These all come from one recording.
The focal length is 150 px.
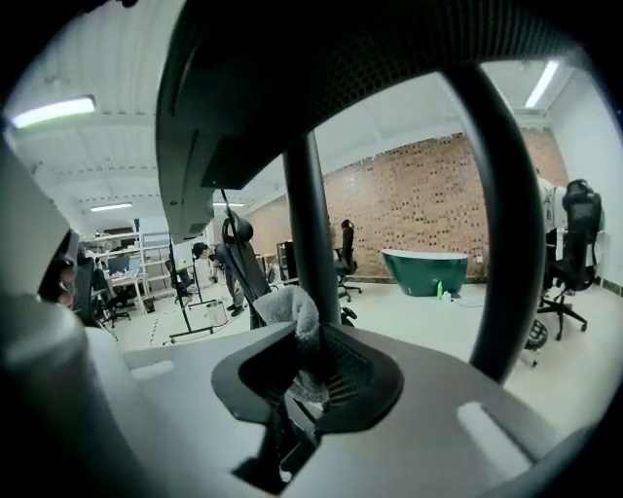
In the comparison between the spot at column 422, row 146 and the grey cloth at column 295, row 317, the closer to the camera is the grey cloth at column 295, row 317.
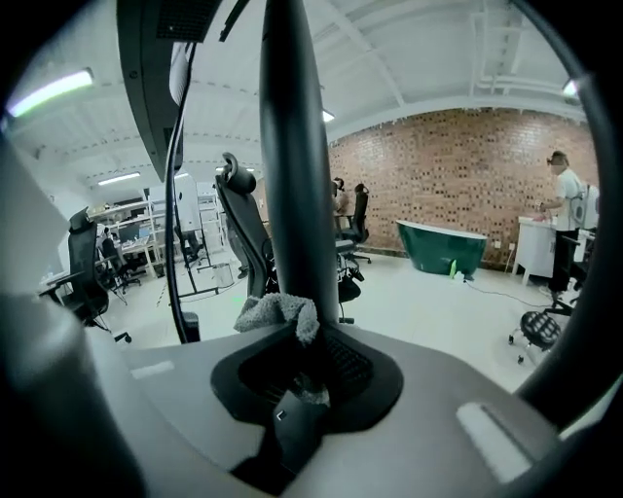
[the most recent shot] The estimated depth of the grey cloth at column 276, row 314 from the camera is 0.11 m.
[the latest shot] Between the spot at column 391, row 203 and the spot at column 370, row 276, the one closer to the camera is the spot at column 370, row 276.
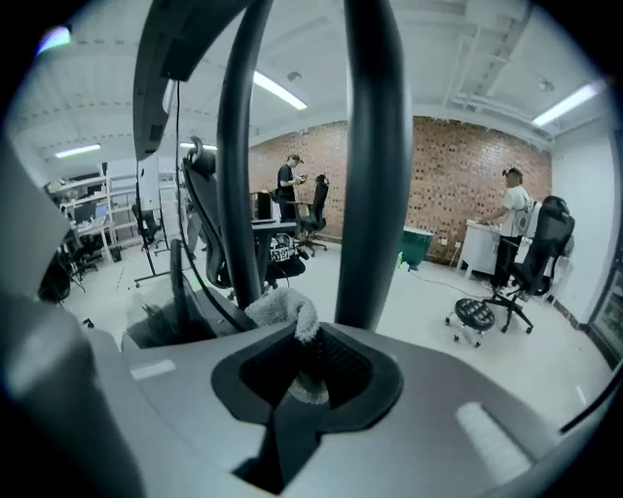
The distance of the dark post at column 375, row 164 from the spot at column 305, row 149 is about 3.51 m.
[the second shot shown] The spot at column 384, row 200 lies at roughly 2.46 m from the camera.
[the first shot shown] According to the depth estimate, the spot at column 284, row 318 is 0.11 m from the camera.
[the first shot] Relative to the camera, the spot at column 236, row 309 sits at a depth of 2.16 m.
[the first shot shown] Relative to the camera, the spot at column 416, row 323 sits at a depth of 1.29 m.
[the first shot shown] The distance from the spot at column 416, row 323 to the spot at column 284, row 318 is 1.79 m.
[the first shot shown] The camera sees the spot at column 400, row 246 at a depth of 2.44 m.
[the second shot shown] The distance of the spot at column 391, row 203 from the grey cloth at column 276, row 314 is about 2.83 m.
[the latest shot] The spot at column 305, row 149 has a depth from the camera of 2.85 m.
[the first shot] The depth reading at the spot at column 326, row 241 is 0.17 m.
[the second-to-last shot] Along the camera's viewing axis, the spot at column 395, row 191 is 2.28 m out.
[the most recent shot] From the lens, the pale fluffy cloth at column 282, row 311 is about 0.11 m away.
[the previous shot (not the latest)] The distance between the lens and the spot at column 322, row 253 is 0.11 m.
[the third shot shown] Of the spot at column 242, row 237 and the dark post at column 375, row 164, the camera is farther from the spot at column 242, row 237.
